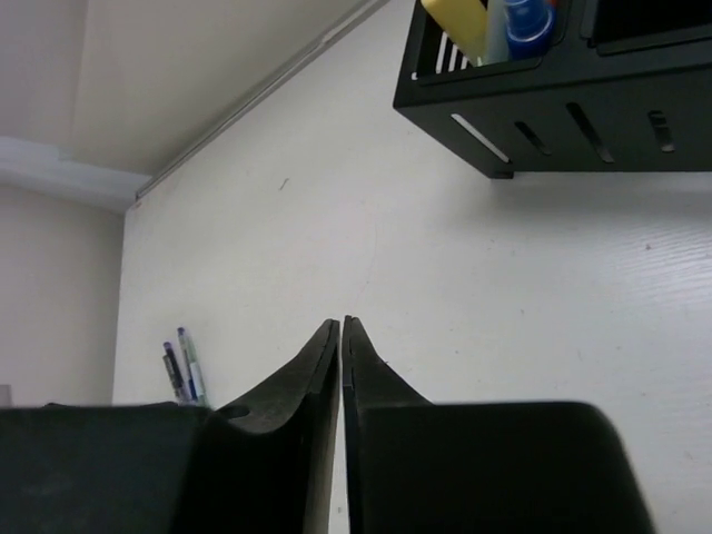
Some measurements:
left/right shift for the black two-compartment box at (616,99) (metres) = 0.120 right
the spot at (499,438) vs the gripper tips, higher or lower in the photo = lower
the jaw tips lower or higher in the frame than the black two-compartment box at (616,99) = lower
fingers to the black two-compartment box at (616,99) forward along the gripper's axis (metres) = 0.100
